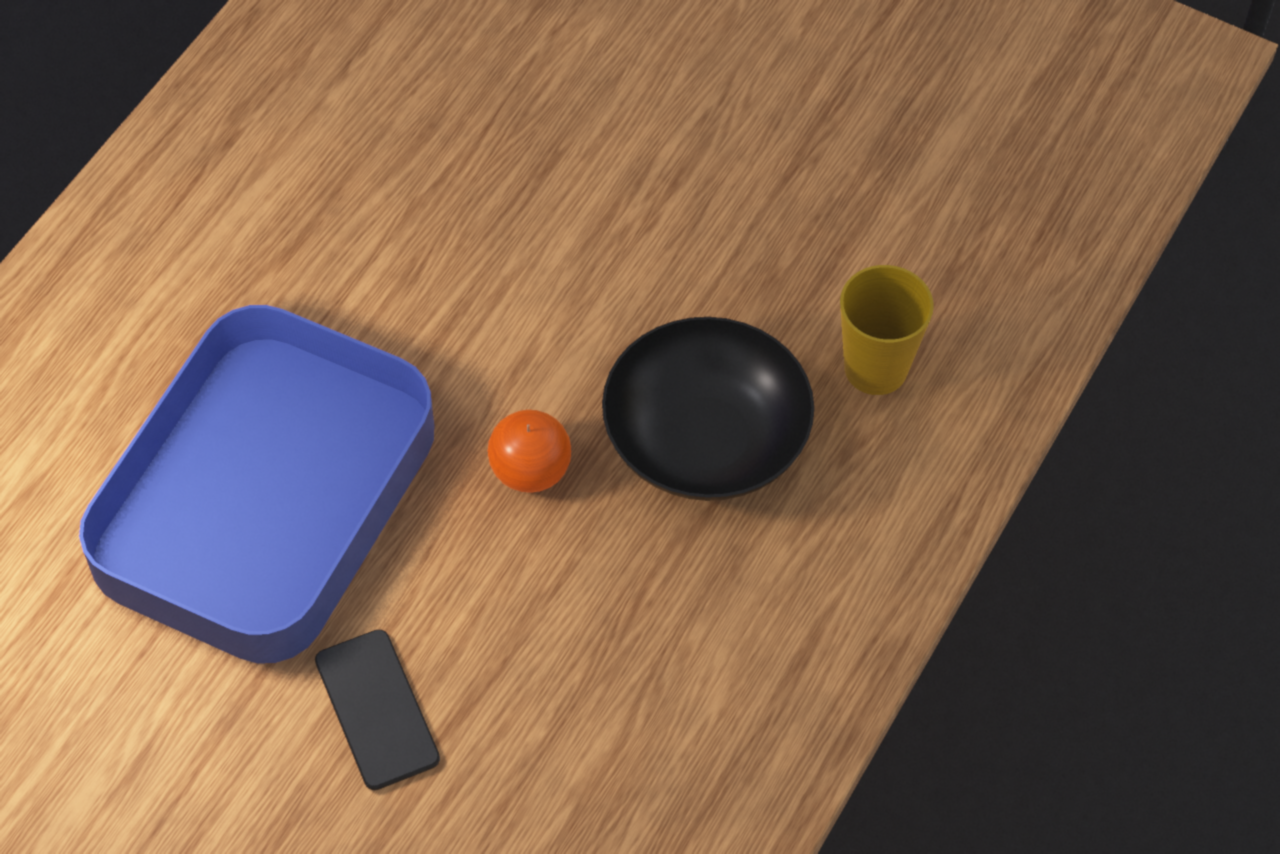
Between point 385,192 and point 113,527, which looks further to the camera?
point 385,192

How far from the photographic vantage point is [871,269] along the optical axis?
2358mm

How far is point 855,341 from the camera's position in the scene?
2340 millimetres

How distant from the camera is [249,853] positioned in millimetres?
2170

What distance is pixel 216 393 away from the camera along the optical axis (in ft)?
7.90

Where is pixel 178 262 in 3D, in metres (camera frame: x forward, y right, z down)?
(2.492, -0.458, -0.163)

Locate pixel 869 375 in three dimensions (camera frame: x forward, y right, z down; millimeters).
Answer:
(2384, 218, -49)

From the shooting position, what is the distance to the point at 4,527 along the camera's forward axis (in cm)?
233.5

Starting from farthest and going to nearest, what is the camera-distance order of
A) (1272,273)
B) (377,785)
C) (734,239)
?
(1272,273) > (734,239) > (377,785)

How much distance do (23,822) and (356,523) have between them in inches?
15.85

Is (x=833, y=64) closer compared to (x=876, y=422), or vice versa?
(x=876, y=422)

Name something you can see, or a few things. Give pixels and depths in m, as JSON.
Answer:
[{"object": "cup", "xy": [888, 317], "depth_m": 2.414}, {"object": "bowl", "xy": [708, 408], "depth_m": 2.405}]

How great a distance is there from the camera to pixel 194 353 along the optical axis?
2.37m

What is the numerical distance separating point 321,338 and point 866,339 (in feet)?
1.70

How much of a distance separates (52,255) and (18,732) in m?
0.52

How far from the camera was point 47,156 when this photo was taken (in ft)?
11.24

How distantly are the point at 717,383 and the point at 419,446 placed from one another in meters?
0.30

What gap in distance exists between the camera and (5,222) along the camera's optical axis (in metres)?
3.37
